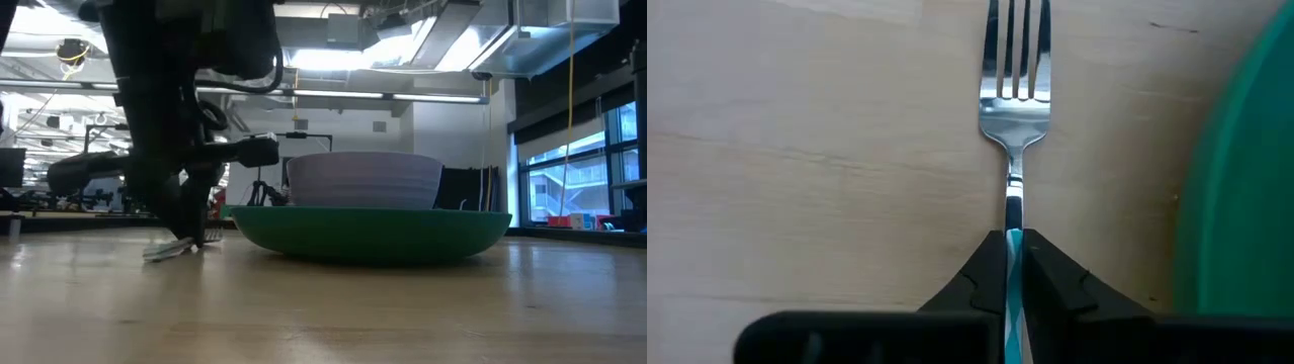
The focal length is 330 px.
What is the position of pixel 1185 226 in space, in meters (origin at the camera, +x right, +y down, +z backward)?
(0.059, 0.012, -0.091)

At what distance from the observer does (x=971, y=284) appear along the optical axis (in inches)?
2.63

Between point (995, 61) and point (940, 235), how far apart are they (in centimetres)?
6.1

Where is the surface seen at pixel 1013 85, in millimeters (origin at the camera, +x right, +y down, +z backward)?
(13, -34, -110)

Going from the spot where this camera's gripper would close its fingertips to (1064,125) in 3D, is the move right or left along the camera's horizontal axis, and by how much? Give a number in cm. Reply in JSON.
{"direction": "right", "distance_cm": 2.2}

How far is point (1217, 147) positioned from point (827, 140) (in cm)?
11.3

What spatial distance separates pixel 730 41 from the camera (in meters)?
0.101

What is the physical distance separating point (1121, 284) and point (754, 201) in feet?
0.402

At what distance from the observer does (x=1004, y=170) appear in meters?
0.110

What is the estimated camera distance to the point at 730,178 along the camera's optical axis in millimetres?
99

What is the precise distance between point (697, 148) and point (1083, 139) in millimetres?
123

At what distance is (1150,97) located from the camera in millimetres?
118

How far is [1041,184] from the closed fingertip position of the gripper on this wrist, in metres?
0.023

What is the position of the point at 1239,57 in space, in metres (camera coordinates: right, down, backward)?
(0.101, -0.048, -0.122)

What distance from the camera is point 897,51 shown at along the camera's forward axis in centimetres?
10.8

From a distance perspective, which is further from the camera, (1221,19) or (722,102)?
(1221,19)

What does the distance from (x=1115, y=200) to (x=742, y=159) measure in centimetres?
12.2

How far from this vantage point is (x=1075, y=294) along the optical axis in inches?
2.43

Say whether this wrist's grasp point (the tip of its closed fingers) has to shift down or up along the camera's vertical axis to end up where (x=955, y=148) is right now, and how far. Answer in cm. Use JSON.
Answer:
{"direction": "up", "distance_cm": 3.1}

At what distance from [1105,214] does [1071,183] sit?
0.016 meters

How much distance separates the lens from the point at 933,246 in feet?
0.348

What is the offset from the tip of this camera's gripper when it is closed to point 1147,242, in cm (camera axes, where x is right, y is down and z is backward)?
(5.1, 0.1, -0.5)

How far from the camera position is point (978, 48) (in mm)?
111

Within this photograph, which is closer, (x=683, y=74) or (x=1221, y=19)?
(x=683, y=74)
